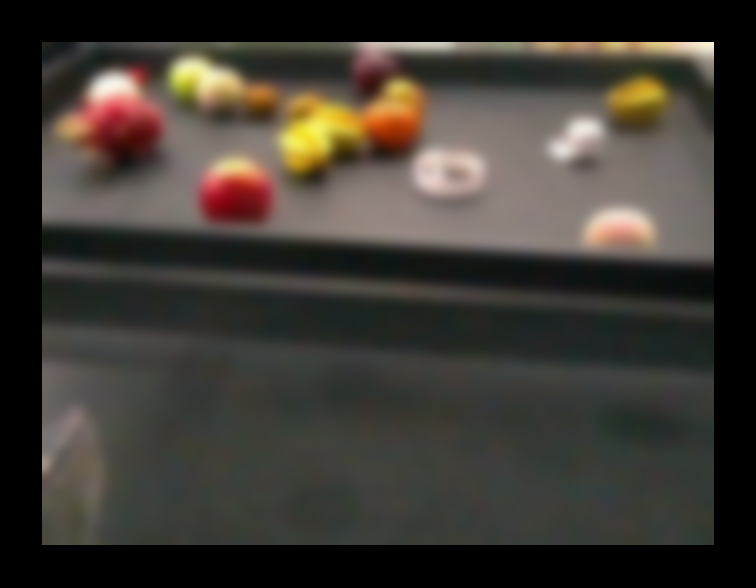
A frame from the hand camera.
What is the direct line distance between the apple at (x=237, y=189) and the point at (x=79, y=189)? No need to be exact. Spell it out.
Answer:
Twenty-eight centimetres.
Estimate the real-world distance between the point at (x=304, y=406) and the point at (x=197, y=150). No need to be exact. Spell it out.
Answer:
Sixty-three centimetres.
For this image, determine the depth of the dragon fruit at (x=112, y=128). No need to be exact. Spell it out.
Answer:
One hundred eighteen centimetres.
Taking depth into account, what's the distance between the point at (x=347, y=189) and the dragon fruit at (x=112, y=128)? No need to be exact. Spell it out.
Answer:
Thirty-seven centimetres.
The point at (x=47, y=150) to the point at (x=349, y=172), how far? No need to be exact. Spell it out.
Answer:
Forty-nine centimetres.
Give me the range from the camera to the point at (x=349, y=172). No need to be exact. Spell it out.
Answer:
One hundred twenty centimetres.
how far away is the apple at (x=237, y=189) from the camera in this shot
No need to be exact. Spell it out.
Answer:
One hundred three centimetres.
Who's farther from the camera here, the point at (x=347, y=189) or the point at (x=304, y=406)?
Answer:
The point at (x=347, y=189).
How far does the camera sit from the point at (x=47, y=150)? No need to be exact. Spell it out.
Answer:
One hundred twenty-five centimetres.
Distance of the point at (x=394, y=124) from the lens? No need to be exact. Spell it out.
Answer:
One hundred twenty-four centimetres.
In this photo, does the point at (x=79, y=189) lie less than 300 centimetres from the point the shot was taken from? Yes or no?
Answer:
Yes.
